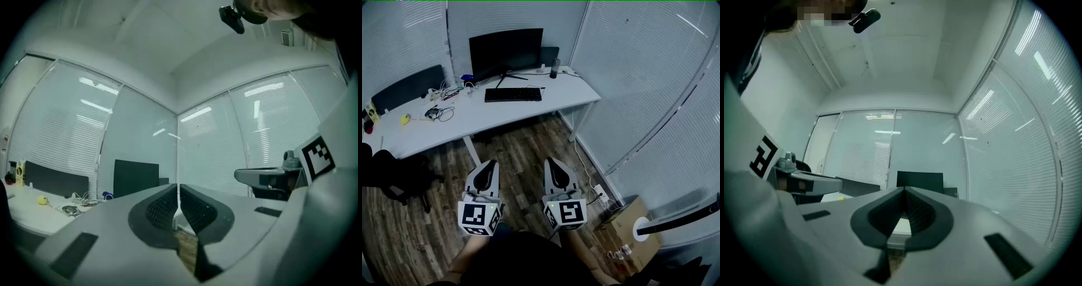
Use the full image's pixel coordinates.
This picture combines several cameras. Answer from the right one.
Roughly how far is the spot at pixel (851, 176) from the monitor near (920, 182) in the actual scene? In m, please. 1.075 m
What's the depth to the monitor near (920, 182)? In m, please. 0.987 m
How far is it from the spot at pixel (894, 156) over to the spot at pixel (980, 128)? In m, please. 1.341 m
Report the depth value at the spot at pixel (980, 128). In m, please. 0.938 m
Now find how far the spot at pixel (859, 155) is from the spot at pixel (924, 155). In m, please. 1.068 m
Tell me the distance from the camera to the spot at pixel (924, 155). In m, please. 1.291 m
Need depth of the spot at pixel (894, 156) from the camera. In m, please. 1.294 m
